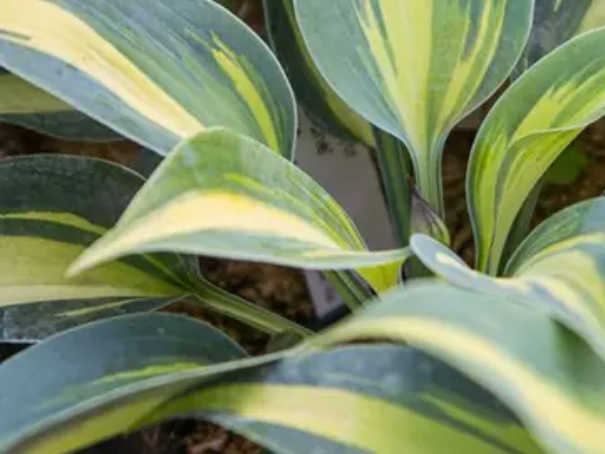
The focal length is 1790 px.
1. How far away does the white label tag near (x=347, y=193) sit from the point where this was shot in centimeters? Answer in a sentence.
Its depth is about 56.6cm.
